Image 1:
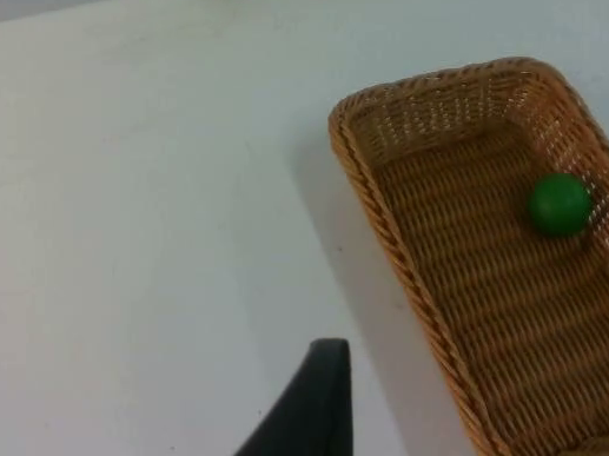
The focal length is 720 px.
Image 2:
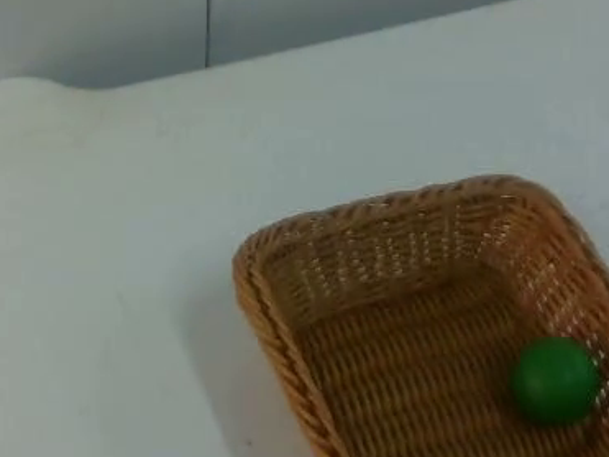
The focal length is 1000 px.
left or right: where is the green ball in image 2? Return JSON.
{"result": "right"}
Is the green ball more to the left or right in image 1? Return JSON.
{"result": "right"}
